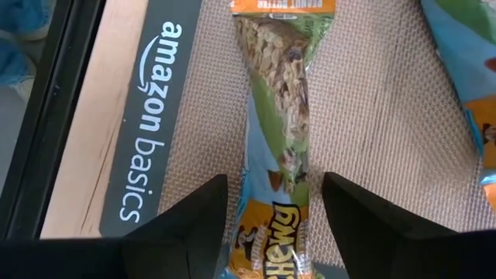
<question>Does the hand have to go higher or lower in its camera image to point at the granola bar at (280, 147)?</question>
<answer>Up.</answer>
